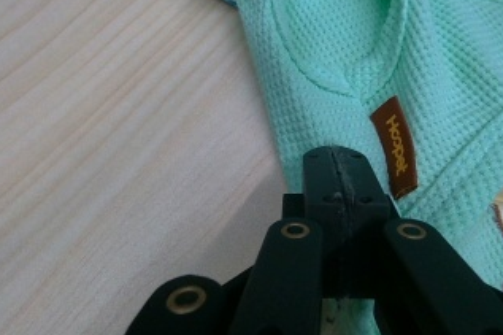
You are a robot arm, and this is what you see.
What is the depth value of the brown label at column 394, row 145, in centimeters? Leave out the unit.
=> 9.5
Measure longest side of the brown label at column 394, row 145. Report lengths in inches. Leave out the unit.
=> 1.1
